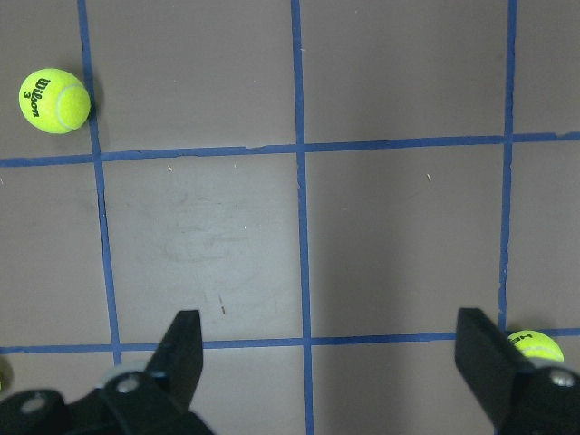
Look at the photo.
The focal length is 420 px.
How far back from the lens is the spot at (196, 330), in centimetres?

The spot at (196, 330) sits about 13.7 centimetres away.

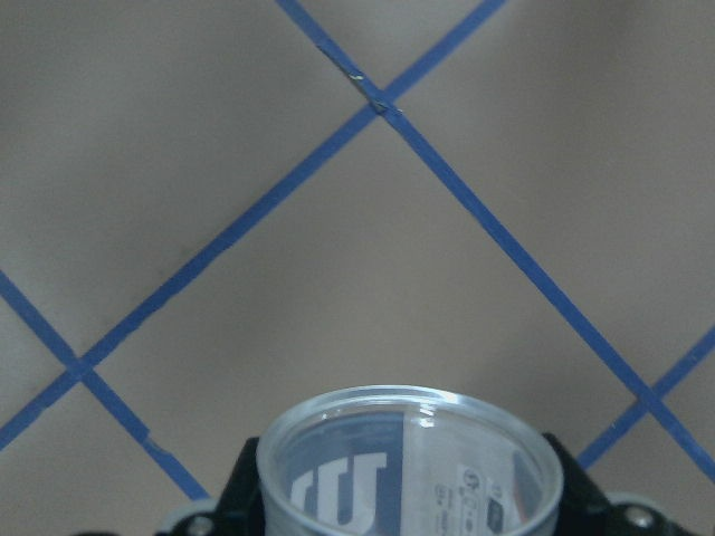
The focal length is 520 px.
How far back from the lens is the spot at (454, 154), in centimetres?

The spot at (454, 154) sits about 31.1 centimetres away.

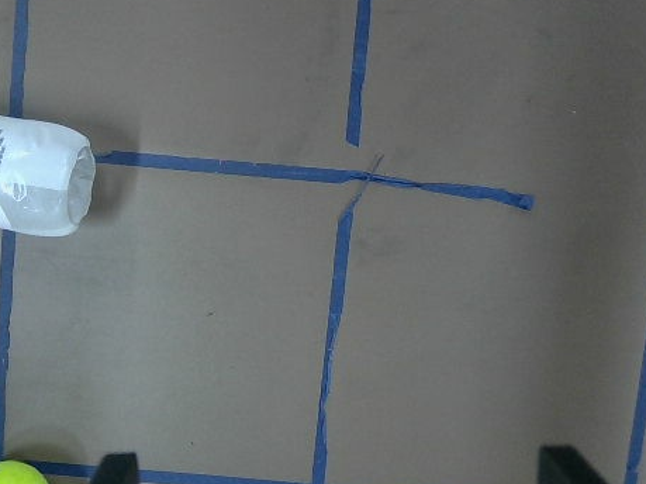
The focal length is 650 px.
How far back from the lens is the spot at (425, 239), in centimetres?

The spot at (425, 239) sits about 48.2 centimetres away.

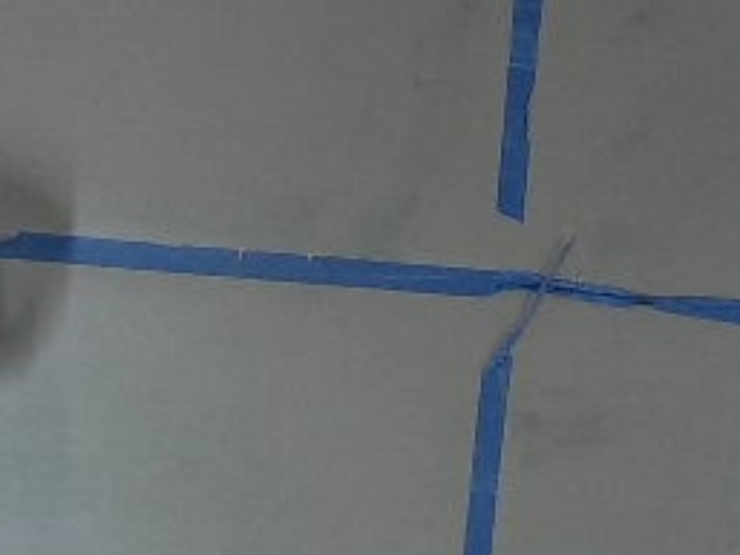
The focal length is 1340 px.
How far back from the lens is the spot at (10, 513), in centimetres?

The spot at (10, 513) sits about 47.2 centimetres away.

